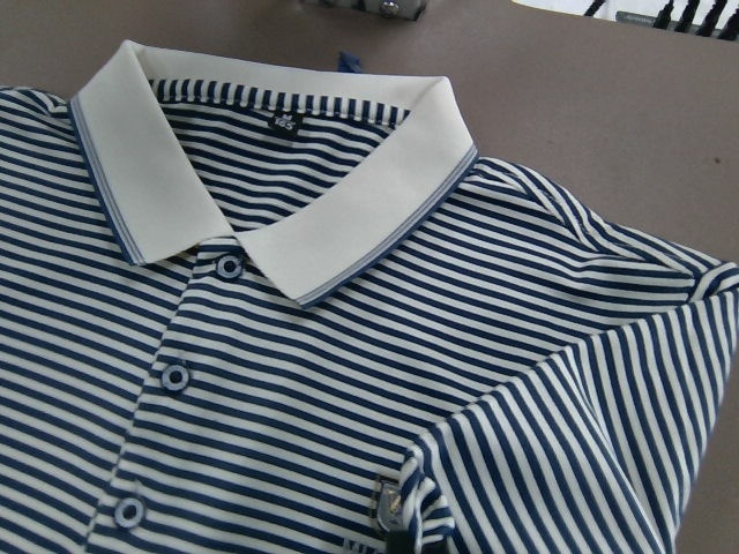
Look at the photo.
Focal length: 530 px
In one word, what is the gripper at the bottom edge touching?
Shirt
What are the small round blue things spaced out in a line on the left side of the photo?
They are buttons.
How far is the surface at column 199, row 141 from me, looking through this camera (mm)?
~254 mm
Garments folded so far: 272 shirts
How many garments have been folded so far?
272 shirts
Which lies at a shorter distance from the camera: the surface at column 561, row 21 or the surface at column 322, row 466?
the surface at column 322, row 466
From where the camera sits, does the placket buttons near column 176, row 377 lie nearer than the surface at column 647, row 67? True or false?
true
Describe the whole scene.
A navy and white striped polo shirt with a white collar is spread out on a brownish-grey surface. One sleeve is folded over the front, and part of the gripper shows beside it at the bottom edge. A few dark items on something white are partly visible in the top right corner.
